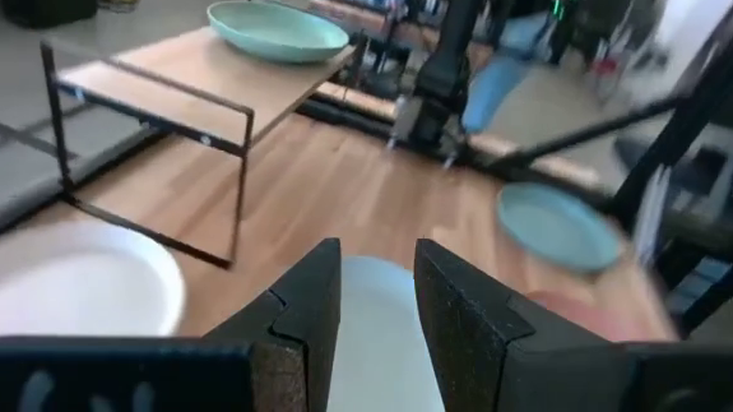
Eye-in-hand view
> Tell me the sideways offset of the white plate at (75, 278) relative to the end effector. (in m) Format: JSON Count left as positive.
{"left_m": 0.262}
> Advance the TCP 0.5 meters along its approach direction: would it remain short of the white plate at (75, 278)? Format: JSON
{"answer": false}
